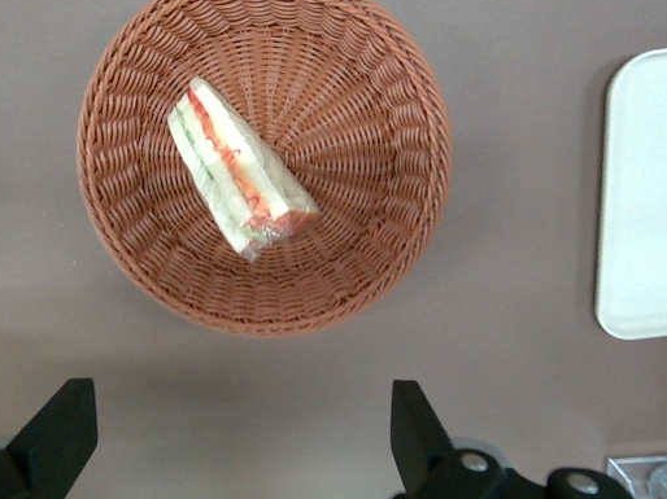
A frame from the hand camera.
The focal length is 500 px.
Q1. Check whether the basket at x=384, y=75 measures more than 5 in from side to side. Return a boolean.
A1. true

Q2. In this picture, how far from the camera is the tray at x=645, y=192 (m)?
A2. 0.446 m or so.

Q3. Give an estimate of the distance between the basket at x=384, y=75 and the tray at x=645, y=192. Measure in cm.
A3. I'd say 26.5 cm.

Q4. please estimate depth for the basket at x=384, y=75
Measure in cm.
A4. It's 39.0 cm away.

